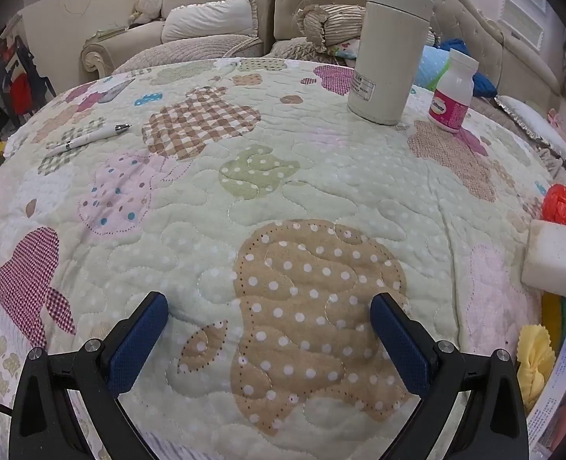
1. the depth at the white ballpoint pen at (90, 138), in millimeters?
188 mm
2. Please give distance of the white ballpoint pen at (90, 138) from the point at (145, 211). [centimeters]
16.1 cm
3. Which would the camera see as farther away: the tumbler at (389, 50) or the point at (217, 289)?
the tumbler at (389, 50)
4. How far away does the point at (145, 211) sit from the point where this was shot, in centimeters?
13.8 cm
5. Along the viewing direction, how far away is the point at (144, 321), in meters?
0.081 m
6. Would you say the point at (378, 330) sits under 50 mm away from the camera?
nope
